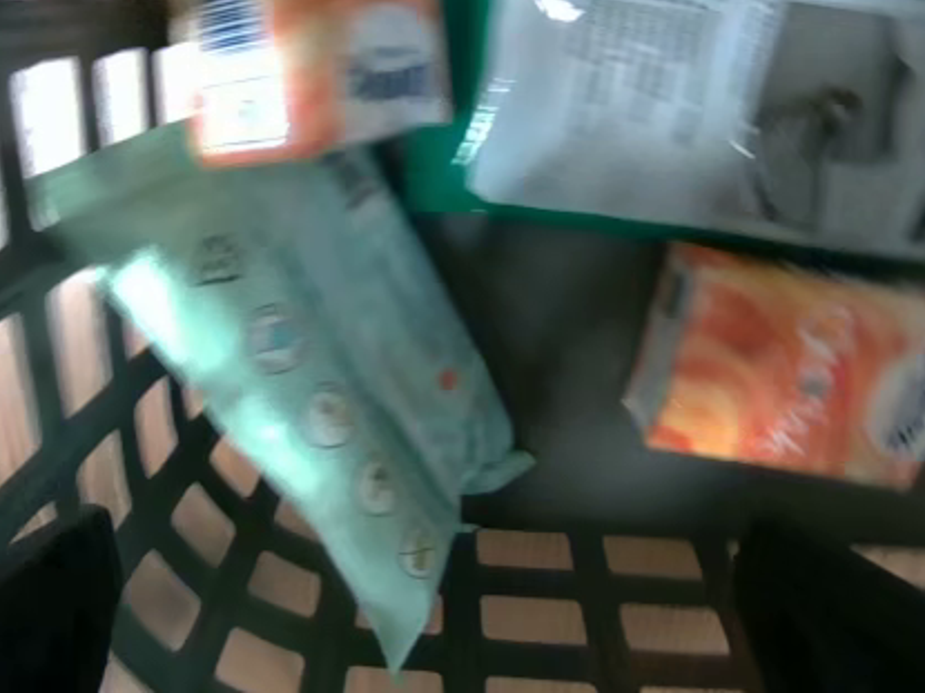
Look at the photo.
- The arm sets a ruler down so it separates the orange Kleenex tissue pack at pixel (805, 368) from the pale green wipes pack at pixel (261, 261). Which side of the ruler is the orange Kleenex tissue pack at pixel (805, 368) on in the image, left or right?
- right
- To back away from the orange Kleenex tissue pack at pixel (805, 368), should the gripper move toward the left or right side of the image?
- left
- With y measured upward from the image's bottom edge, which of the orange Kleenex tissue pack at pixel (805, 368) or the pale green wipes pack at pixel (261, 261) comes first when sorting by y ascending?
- the orange Kleenex tissue pack
